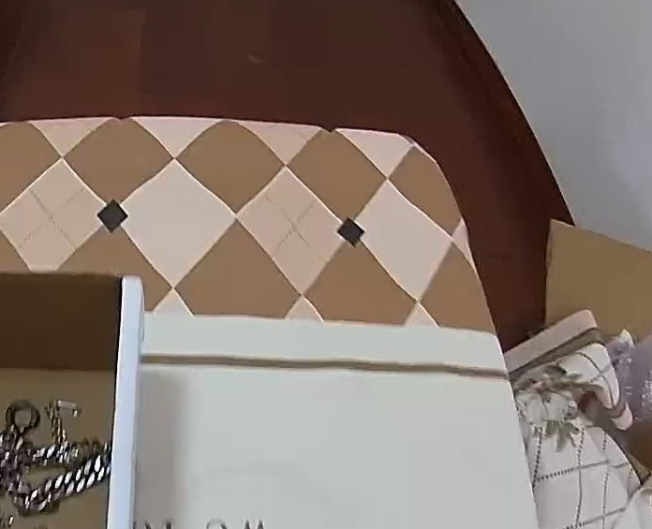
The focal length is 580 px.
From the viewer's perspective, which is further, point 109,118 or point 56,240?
point 109,118

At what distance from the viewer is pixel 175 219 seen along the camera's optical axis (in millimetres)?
279

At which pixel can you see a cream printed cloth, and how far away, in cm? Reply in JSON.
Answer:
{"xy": [310, 444], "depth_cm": 23.5}

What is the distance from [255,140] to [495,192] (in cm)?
85.9

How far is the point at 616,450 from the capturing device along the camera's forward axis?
0.631 meters

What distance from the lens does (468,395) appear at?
27.3 centimetres

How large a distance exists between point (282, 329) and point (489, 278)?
2.510 feet

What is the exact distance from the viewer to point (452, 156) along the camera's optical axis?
1115mm

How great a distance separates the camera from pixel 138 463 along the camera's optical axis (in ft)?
0.684

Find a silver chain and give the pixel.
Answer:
[57, 472]

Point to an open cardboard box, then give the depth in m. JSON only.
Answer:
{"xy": [10, 317], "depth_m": 0.184}

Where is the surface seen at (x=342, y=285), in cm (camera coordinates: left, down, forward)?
(-0.8, 1.0, 28.5)

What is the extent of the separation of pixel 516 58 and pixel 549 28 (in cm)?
13.0

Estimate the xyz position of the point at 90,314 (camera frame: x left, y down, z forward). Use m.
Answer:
(0.082, 0.016, 0.190)

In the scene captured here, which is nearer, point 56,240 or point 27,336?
point 27,336

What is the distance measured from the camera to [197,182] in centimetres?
29.6

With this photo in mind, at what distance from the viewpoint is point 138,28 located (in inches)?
43.33

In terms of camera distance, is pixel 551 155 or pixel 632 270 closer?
pixel 632 270

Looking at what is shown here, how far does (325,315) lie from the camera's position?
0.272m

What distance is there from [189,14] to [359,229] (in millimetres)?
1055
